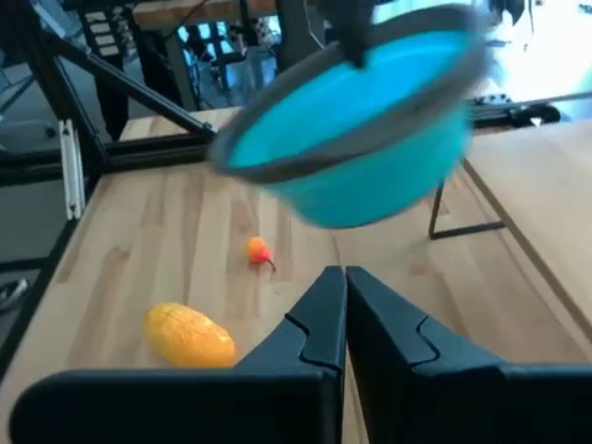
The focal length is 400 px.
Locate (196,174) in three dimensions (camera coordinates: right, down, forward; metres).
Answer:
(-0.164, -0.079, 0.677)

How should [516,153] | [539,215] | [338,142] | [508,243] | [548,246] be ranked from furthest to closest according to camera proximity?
1. [508,243]
2. [516,153]
3. [539,215]
4. [548,246]
5. [338,142]

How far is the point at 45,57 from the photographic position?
0.562 meters

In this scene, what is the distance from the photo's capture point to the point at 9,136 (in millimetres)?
2416

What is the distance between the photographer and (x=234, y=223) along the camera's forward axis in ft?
1.897

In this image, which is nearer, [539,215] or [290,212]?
[539,215]

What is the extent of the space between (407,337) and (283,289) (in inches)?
16.64

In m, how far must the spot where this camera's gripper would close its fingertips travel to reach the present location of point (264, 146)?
0.226

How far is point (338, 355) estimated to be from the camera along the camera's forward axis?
6.3cm

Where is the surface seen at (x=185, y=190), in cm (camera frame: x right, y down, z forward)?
(-17.4, -5.0, 64.7)

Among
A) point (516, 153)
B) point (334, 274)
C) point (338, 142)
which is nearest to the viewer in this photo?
point (334, 274)

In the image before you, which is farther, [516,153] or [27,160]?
[27,160]

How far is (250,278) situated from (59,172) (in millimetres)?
429

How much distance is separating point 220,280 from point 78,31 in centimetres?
151.2

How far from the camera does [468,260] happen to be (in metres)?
0.484

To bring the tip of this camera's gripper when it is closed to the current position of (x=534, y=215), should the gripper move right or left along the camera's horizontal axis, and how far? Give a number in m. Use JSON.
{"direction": "right", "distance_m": 0.185}

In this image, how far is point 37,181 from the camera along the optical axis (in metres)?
0.702

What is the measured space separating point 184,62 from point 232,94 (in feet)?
3.663

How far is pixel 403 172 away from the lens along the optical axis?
0.727ft

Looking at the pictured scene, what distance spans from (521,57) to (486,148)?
291.0 cm

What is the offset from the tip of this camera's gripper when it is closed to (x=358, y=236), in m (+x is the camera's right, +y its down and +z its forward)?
(0.068, 0.001, 0.425)

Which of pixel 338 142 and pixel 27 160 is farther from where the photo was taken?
pixel 27 160

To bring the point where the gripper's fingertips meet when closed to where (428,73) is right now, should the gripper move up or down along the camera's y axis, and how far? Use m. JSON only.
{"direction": "up", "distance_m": 0.131}

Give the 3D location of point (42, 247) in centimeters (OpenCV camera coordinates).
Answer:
(-37.8, 3.8, 61.3)

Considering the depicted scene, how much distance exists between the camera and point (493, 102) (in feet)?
2.310

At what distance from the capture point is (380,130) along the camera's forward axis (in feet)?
0.637

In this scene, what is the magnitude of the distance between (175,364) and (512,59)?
3076mm
